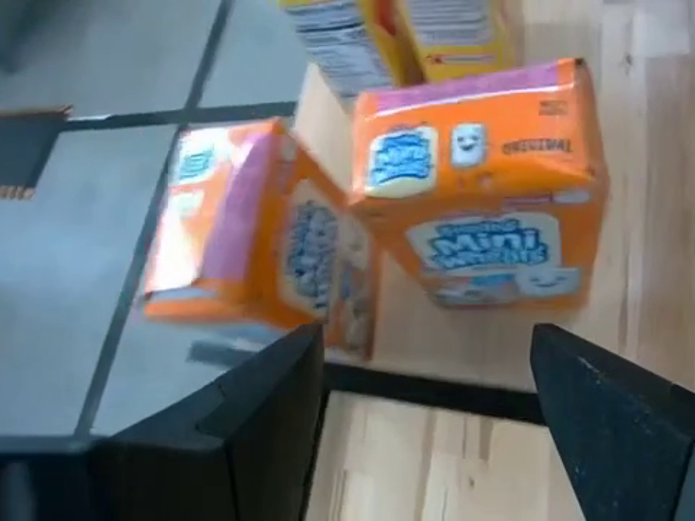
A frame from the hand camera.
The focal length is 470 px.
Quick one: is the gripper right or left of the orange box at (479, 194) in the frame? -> left
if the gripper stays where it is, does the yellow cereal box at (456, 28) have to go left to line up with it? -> yes
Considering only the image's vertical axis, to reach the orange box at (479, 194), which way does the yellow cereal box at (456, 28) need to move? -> down
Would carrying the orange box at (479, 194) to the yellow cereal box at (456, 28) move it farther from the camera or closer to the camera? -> farther
